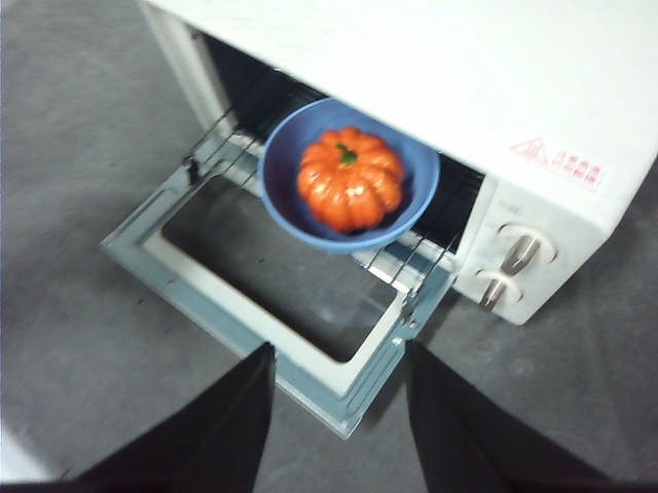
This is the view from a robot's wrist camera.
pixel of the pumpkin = 349,179
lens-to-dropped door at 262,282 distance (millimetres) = 454
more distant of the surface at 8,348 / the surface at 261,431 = surface at 8,348
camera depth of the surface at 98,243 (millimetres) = 482
